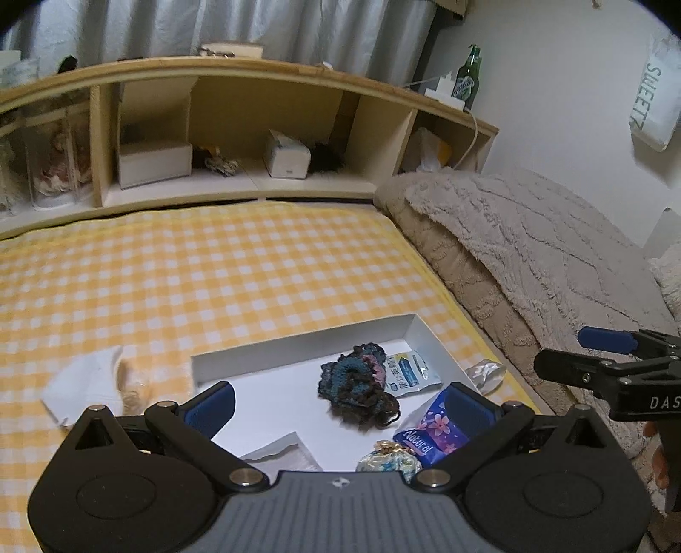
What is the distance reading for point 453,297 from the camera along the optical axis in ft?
1.99

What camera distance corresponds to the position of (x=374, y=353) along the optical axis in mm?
376

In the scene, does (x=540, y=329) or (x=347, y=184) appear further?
(x=347, y=184)

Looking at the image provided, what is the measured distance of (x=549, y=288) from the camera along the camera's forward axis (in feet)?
1.51

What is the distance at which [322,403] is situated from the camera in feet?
1.20

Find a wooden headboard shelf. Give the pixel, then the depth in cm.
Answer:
[255, 68], 43.2 cm

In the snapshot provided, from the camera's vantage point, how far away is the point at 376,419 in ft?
1.20

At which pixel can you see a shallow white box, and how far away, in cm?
[298,343], 38.0 cm

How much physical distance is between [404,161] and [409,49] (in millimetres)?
418

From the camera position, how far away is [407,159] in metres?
0.90

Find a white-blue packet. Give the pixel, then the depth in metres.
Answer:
(406, 374), 0.416 metres

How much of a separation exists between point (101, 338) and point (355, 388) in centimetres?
33.2

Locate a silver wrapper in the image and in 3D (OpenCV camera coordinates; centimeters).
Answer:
[484,372], at (22.2, 9.6, 44.5)

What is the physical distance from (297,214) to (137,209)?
1.109ft

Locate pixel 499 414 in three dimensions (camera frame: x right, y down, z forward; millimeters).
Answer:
(53, 35, 92)

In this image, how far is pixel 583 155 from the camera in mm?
569

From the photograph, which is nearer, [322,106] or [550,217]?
[550,217]

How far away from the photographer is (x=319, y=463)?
0.31m

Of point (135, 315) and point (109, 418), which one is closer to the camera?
point (109, 418)

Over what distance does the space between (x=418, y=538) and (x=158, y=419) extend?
74 mm

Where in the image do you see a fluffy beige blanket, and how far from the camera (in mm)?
[531, 238], 494 mm

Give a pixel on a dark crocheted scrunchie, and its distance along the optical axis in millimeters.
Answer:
(357, 391), 338 millimeters

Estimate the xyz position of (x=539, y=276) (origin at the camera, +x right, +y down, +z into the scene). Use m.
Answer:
(0.349, -0.060, 0.477)
